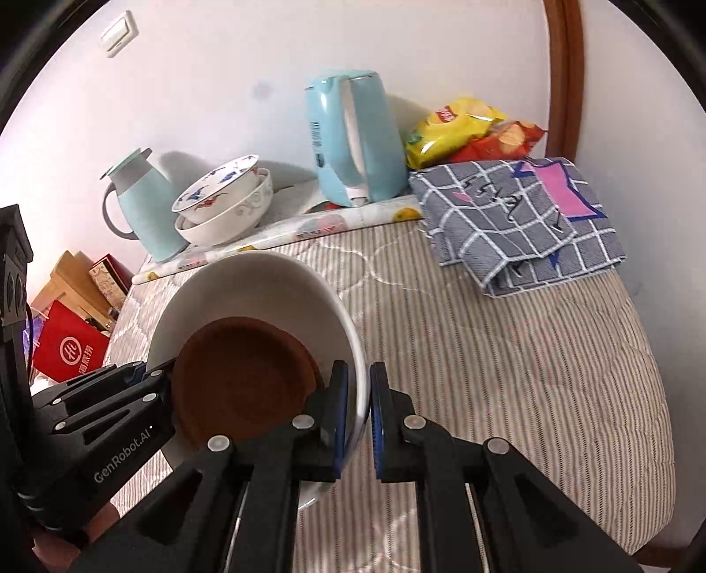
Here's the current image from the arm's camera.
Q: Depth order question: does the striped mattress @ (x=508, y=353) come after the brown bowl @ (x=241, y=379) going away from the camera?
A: Yes.
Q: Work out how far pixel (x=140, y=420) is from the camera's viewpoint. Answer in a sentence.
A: Its depth is about 7.4 centimeters.
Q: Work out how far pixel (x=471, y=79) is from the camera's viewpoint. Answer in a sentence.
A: It's 34.2 centimeters away.
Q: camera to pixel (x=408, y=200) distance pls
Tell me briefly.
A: Roughly 35.0 centimeters.
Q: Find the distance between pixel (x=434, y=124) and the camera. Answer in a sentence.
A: It's roughly 36.6 centimeters from the lens.
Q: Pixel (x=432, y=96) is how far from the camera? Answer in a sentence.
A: Pixel (x=432, y=96) sits about 38.0 centimeters away.
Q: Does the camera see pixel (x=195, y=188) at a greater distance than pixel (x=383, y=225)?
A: Yes.
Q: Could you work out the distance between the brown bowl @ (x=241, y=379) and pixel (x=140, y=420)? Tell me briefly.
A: ~5.5 centimeters
